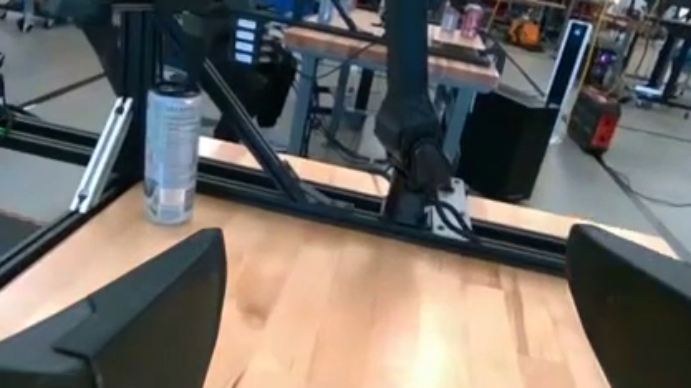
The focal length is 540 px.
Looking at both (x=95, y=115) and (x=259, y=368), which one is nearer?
(x=259, y=368)

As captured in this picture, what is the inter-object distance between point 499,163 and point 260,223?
235.9cm

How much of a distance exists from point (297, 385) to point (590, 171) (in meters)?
3.564

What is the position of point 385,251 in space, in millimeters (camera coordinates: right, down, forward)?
(47, 68, 654)

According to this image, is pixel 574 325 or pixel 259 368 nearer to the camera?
pixel 259 368

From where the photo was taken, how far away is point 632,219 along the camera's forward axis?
9.705 ft

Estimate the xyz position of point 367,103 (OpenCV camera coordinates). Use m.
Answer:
(0.138, -0.586, 3.474)

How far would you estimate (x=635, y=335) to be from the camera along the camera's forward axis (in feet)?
0.282

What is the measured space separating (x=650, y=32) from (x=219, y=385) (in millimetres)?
5313

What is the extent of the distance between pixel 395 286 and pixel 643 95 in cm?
520.7

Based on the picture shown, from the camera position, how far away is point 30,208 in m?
1.949

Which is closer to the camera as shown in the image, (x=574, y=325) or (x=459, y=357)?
(x=459, y=357)

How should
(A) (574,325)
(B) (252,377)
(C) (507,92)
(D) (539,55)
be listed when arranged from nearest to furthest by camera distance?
1. (B) (252,377)
2. (A) (574,325)
3. (C) (507,92)
4. (D) (539,55)

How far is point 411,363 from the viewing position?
0.487 m

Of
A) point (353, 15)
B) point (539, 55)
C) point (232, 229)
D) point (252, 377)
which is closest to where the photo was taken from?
point (252, 377)

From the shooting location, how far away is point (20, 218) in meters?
1.879

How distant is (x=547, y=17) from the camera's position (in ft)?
15.599

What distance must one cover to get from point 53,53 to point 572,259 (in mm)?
4305

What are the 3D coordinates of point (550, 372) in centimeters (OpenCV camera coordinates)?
(19.1, 16.5, 51.0)

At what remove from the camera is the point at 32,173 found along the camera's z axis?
7.171 feet

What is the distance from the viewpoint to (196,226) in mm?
628

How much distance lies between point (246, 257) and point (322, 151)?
6.905 ft

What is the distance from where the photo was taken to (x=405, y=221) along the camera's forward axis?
69.2 centimetres
